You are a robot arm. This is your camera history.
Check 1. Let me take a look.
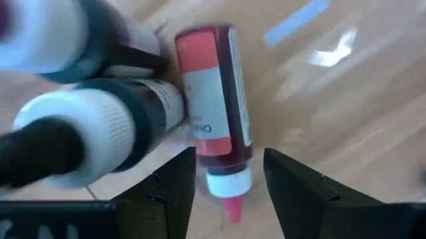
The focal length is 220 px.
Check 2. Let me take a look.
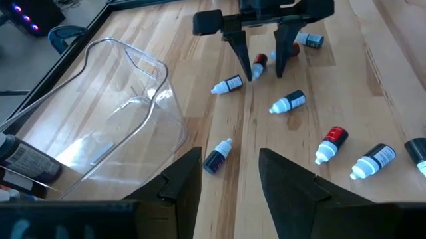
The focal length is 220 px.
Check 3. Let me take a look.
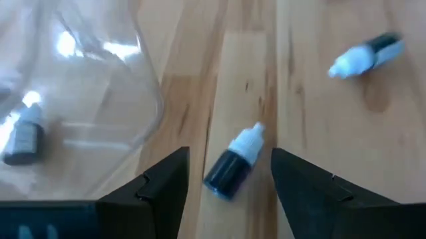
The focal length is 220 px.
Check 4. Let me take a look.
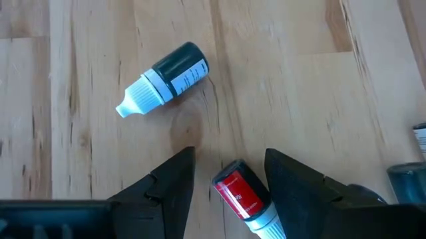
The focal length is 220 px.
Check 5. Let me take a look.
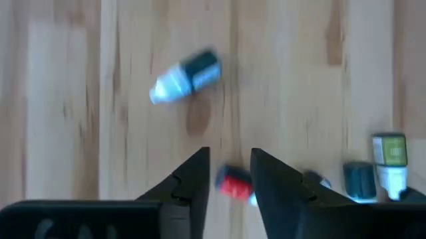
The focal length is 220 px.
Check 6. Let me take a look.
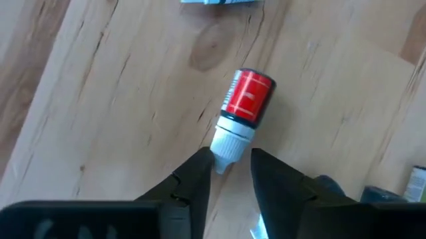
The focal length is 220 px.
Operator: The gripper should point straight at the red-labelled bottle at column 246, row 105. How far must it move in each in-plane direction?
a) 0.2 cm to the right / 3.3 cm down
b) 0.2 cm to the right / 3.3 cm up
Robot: b)
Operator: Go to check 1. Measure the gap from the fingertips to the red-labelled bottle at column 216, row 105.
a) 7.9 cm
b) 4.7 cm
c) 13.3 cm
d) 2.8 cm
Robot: d)
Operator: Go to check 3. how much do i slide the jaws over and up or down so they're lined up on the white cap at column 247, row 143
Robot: 0.8 cm to the right / 0.1 cm up
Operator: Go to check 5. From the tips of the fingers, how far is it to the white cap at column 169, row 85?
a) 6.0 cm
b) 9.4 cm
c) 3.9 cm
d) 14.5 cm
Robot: a)
